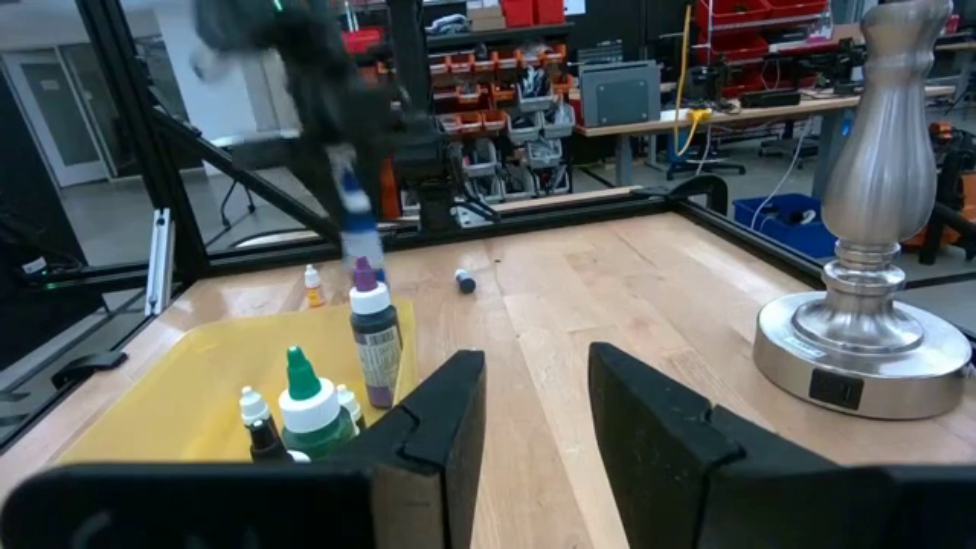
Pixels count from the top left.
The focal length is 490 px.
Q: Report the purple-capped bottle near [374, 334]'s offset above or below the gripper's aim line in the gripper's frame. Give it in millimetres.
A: Down: 108 millimetres.
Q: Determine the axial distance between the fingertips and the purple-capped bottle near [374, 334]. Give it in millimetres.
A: Approx. 222 millimetres.
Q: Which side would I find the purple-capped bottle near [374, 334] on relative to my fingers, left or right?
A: Left.
